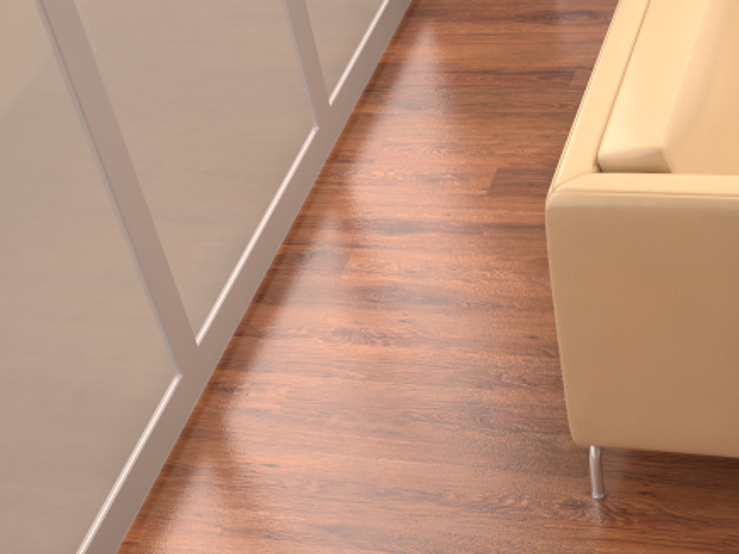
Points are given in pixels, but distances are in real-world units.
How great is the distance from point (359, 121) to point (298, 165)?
1.36 feet

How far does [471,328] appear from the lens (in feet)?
12.2

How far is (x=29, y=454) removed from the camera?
2.99 metres

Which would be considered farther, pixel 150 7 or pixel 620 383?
pixel 150 7

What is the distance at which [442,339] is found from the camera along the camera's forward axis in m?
3.70

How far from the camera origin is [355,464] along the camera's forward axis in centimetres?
342

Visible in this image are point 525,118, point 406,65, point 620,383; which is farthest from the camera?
point 406,65

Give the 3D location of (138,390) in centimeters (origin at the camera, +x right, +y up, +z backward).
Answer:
(-52, -26, -340)

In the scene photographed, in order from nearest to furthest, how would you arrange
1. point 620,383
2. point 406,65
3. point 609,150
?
point 609,150
point 620,383
point 406,65

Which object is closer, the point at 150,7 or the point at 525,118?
the point at 150,7

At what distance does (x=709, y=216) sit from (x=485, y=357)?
1065 mm

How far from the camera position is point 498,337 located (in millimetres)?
3670

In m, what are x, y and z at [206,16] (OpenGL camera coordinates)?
(-0.38, 0.60, -3.67)

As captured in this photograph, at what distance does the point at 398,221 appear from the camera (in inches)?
162

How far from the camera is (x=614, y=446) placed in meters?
3.07

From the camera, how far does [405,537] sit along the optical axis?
321 cm

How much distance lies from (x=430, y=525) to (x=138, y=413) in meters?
0.72

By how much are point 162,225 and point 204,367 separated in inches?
15.8

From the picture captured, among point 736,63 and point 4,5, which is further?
point 736,63

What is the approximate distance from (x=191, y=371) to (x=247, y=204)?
0.51 metres

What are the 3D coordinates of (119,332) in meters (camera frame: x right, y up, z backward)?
(-0.55, -0.12, -3.32)

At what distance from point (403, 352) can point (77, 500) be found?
36.4 inches

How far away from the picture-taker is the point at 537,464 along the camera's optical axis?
331 cm
